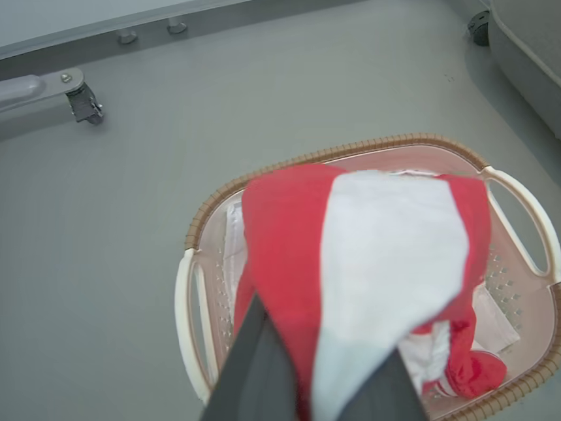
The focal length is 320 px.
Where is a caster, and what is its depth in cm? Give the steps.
Location: (477, 27)
Edge pixels: (478, 13), (478, 45)
Span in pixels = 45 - 13 = 32 px
Physical span ~ 6.0 cm
Depth = focal length * physical span / span in pixels = 320 * 6.0 / 32 = 60.0 cm
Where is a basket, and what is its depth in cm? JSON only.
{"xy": [529, 292], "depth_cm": 27.8}
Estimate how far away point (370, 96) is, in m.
0.547
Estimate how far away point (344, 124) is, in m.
0.520
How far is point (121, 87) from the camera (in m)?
0.553
